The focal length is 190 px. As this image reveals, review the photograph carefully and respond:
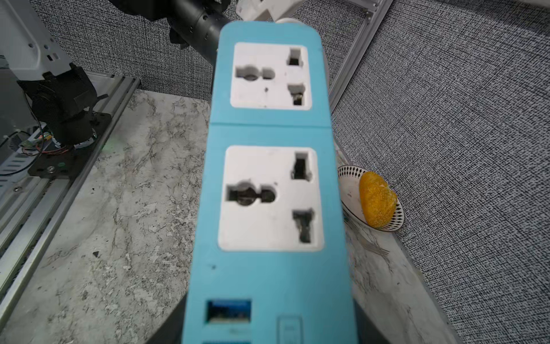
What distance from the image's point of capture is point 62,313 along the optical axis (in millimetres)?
256

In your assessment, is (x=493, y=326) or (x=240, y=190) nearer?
(x=240, y=190)

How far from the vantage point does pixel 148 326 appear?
271 mm

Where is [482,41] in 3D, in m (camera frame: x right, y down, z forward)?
(0.458, -0.249, 0.408)

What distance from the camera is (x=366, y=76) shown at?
0.711 m

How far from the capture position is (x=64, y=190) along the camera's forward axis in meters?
0.360

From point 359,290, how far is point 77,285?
49.1 cm

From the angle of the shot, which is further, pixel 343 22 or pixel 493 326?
pixel 343 22

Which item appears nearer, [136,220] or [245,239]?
[245,239]

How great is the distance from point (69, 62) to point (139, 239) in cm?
31.5

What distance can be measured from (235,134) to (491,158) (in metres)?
0.537

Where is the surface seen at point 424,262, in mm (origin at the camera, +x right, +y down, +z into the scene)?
(367, 208, 449)

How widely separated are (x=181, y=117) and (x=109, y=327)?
496 mm

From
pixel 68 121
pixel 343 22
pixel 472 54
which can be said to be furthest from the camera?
pixel 343 22

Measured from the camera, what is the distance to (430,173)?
0.471 meters

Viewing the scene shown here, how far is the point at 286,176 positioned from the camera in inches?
2.73

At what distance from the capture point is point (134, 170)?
43.3 centimetres

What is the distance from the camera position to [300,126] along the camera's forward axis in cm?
7.6

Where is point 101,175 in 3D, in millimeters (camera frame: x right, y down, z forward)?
(-348, 16, 400)

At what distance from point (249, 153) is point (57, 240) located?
0.421 m

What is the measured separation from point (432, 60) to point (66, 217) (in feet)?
2.849

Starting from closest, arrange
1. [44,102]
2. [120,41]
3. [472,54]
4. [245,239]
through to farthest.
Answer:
[245,239], [44,102], [472,54], [120,41]

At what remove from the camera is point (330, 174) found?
7.1cm
